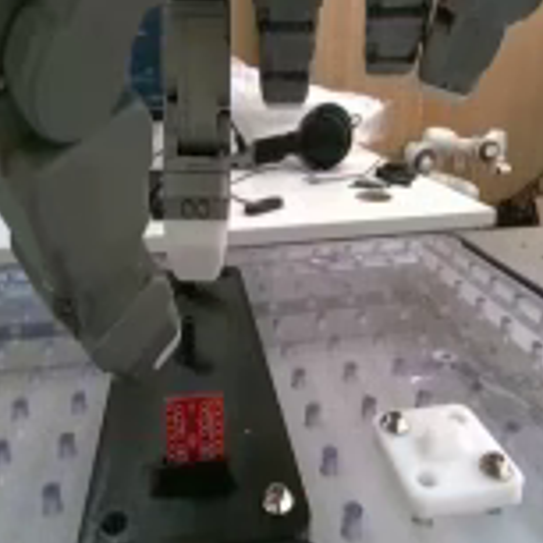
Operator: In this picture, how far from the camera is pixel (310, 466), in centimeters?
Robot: 18.0 cm from the camera.
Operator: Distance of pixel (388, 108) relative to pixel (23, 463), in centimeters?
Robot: The distance is about 111.7 cm.
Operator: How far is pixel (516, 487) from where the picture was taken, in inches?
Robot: Roughly 6.4 in from the viewpoint.
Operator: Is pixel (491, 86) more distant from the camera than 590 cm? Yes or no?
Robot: No
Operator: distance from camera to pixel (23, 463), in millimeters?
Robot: I'd estimate 181 mm.
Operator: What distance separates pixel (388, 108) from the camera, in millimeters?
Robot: About 1173 mm from the camera.
